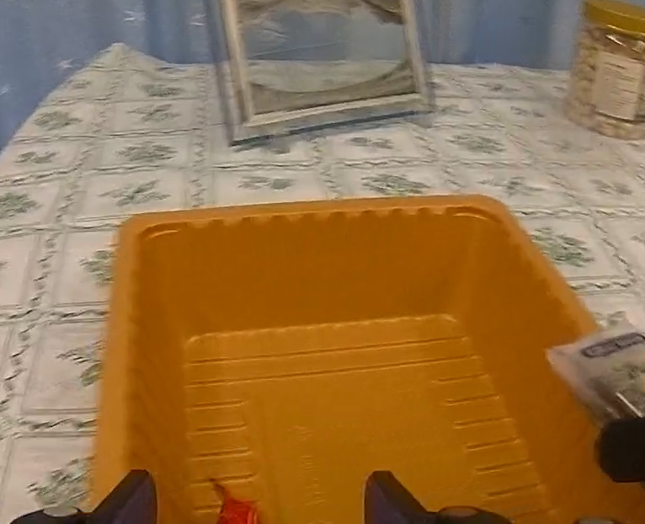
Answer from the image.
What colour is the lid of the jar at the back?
Yellow

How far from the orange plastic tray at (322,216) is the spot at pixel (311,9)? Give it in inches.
I'd say 11.1in.

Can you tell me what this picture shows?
A plastic tray sits on a patterned tablecloth, with a small red item inside it, a clear packet at its right edge, and a jar and a framed object behind it.

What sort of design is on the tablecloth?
It has green leafy sprigs set inside a grid of squares on a pale background.

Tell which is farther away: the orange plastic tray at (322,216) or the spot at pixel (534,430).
Probably the orange plastic tray at (322,216).

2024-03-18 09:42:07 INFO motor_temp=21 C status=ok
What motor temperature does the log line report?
21 C

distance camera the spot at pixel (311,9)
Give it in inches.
It's about 20.9in away.

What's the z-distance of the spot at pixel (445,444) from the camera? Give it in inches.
I'd estimate 11.3in.

